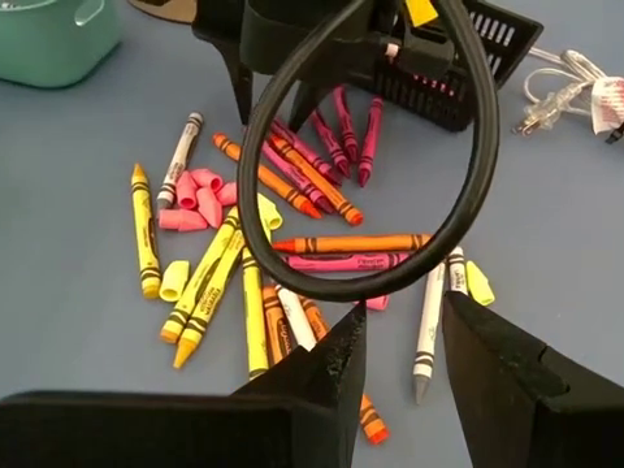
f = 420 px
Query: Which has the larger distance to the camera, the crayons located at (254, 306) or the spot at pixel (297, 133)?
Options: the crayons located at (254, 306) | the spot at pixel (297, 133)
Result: the spot at pixel (297, 133)
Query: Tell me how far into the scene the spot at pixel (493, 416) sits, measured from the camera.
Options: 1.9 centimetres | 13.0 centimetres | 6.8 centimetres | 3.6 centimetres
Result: 6.8 centimetres
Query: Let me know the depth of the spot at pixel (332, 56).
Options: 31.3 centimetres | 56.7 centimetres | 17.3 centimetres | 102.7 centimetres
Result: 17.3 centimetres
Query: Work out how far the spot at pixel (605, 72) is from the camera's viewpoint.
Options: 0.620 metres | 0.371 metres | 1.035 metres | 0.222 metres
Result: 0.371 metres
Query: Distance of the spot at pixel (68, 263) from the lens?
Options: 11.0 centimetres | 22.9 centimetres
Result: 22.9 centimetres
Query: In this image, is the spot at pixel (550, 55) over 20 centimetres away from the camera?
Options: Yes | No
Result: Yes
